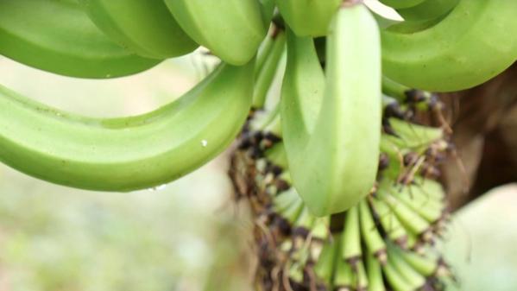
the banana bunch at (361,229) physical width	6 inches
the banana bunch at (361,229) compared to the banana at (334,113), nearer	The banana
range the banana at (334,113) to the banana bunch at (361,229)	16 inches
